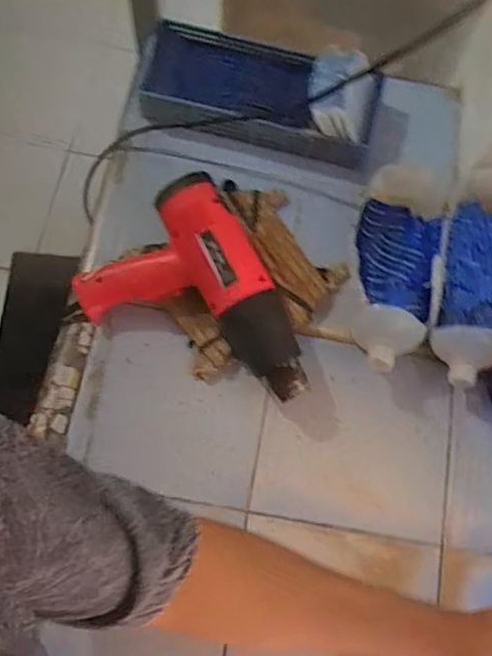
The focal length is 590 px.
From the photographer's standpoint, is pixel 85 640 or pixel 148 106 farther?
pixel 148 106

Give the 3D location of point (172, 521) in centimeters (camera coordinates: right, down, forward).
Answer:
(-5.0, 13.3, 40.1)

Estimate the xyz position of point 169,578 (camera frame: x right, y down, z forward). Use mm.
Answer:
(-52, 170, 395)

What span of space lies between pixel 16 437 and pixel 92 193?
491 millimetres

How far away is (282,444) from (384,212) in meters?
0.30

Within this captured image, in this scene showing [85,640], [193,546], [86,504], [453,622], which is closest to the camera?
[86,504]

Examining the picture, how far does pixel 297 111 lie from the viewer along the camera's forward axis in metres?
0.69

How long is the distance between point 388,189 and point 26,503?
1.859 ft

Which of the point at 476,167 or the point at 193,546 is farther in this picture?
the point at 476,167

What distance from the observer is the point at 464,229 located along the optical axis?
68.0 centimetres

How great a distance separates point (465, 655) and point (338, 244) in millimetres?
451

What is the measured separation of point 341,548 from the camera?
1.933ft

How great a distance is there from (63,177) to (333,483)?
1517 millimetres

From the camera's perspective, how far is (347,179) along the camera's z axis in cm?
72.4

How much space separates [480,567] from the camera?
0.58 m

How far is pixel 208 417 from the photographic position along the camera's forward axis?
2.069 ft

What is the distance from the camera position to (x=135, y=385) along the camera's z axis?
63.7cm

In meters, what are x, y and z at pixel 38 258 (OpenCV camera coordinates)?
(-0.566, -0.190, 1.607)

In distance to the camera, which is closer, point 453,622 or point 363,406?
point 453,622

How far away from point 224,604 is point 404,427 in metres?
0.29

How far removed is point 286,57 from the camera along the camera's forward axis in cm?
71.5

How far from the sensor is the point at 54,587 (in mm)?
336

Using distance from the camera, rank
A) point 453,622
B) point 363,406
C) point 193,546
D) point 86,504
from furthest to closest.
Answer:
point 363,406
point 453,622
point 193,546
point 86,504
